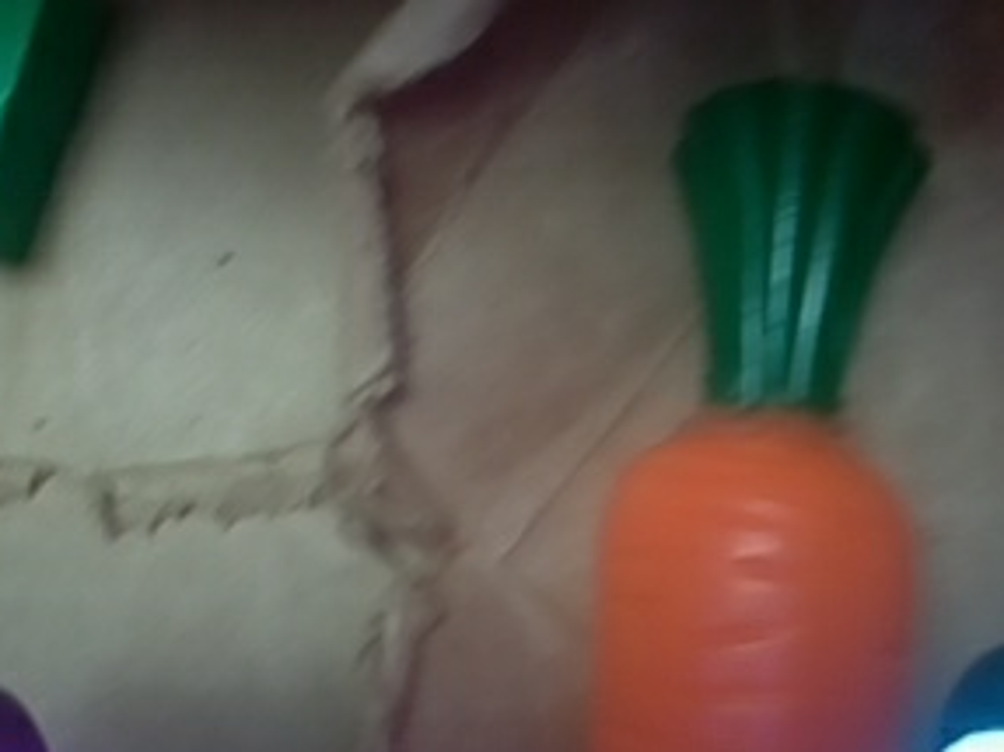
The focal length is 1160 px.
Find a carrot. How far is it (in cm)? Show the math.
Pixel: (757, 578)
Opposite edges: (600, 623), (907, 637)
Apparent size = sqrt((907 - 600)^2 + (637 - 623)^2) = 307 px
Actual size: about 2.8 cm
Distance from the camera = focal length * actual size / apparent size = 1160 * 2.8 / 307 = 10.6 cm
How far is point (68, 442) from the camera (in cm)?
11.9
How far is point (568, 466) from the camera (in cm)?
12.0
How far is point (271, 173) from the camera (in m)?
0.122
